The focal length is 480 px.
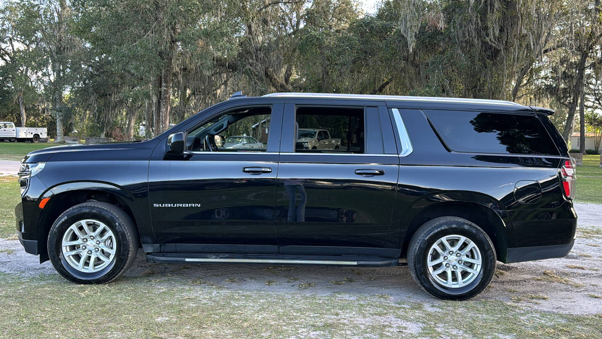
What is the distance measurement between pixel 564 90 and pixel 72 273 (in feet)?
122

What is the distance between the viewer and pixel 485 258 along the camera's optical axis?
175 inches

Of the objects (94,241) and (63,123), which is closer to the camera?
(94,241)

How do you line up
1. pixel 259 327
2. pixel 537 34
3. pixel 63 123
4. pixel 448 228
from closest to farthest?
pixel 259 327 → pixel 448 228 → pixel 537 34 → pixel 63 123

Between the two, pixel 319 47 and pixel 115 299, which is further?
pixel 319 47

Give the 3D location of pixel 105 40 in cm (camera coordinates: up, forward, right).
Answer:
(646, 2426, -983)

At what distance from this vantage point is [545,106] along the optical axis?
3278cm

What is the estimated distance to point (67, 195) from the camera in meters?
4.80

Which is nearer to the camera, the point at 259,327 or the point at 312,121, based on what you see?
the point at 259,327

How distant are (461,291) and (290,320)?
5.50ft

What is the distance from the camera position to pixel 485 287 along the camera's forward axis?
4530 millimetres

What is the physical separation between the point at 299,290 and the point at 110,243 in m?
1.90

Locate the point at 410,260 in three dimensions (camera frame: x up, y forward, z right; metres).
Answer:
(-0.85, 4.52, 1.02)

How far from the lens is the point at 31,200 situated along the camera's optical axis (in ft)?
15.3

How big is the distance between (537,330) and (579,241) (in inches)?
160

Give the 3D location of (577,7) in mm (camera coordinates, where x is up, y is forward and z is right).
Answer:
(6377, 19150, 10911)

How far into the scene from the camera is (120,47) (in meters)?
22.5

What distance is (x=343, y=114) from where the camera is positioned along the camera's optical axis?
4.89 meters

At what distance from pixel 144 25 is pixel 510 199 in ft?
69.3

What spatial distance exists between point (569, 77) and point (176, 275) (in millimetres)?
34616

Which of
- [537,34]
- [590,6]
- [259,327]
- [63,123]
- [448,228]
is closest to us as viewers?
[259,327]

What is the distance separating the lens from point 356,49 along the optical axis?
23.2 m

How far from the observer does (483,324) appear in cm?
388
